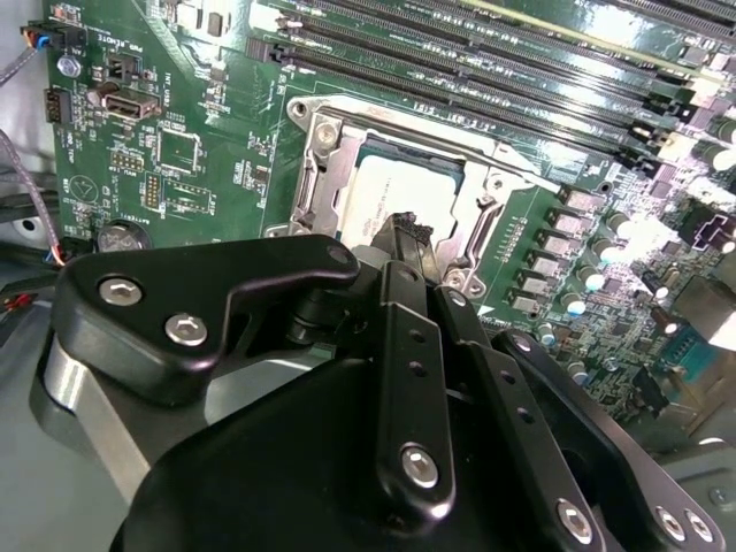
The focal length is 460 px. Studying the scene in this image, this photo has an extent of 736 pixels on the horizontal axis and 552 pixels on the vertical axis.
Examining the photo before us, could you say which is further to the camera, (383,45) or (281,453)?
(383,45)

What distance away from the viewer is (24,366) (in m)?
0.188

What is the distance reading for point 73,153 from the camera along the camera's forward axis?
187 mm

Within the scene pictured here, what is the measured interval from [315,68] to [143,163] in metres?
0.083

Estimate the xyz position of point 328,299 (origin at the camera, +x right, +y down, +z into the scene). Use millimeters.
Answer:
(-9, 6, 107)

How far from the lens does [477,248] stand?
0.637 feet

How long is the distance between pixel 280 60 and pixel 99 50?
0.070m

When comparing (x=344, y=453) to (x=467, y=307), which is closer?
(x=344, y=453)

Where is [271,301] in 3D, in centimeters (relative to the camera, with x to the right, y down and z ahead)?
(-2.0, 0.6, 9.8)

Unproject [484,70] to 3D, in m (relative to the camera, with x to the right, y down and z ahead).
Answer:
(0.042, -0.072, 0.160)

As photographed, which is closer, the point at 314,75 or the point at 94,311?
the point at 94,311

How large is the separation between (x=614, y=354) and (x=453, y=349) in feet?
0.527

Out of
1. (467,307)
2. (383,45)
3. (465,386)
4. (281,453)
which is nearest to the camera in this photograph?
(281,453)

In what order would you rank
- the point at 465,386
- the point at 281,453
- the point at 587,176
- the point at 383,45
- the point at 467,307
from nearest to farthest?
the point at 281,453 < the point at 465,386 < the point at 467,307 < the point at 383,45 < the point at 587,176

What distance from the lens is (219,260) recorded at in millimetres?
90

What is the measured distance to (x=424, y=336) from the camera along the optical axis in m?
0.094

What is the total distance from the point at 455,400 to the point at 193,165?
5.83 inches

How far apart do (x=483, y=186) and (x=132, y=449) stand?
0.501 feet

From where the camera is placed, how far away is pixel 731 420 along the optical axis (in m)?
0.193

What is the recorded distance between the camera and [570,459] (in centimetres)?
9.9

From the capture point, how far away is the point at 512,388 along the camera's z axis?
9.0 centimetres

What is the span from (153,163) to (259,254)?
118mm

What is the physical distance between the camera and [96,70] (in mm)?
170
